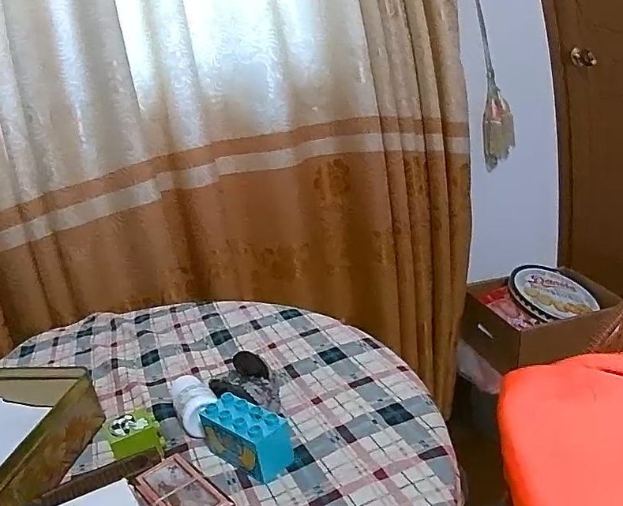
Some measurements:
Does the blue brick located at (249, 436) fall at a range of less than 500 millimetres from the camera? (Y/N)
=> Y
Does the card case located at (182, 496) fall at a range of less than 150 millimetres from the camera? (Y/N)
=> N
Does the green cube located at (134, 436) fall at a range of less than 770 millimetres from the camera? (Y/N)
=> Y
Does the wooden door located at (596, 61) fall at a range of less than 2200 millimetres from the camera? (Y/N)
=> Y
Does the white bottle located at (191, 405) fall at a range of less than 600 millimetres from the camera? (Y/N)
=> Y
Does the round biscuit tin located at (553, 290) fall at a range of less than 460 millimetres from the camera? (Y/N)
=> N
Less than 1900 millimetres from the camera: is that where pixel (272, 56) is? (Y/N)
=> Y
